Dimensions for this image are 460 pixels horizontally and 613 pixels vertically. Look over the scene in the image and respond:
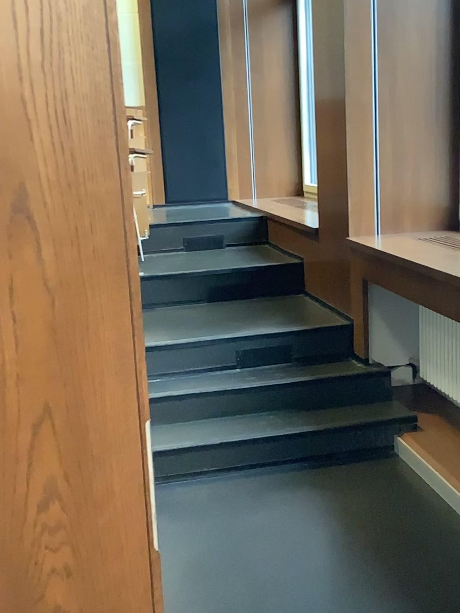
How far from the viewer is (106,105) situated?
1.17m

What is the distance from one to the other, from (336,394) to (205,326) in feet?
3.29

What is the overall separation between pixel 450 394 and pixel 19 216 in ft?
11.2

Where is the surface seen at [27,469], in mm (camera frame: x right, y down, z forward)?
(-298, 240, 1271)

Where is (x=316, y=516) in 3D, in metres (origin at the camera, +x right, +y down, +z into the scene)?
(0.35, 0.84, 3.37)

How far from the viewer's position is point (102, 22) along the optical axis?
45.2 inches

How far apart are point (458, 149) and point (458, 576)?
94.5 inches

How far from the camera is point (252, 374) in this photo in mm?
4350

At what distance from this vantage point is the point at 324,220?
458 cm

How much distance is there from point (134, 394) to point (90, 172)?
13.5 inches

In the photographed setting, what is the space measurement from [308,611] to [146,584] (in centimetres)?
149

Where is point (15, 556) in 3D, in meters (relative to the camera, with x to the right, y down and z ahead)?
(-0.32, 0.37, 1.29)

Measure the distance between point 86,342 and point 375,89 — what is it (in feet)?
11.3

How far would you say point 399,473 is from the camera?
375 centimetres

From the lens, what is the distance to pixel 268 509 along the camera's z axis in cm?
346

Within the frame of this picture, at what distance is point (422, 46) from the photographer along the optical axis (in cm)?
431

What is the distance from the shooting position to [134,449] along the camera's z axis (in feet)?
4.34

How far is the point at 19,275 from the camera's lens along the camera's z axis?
3.97ft
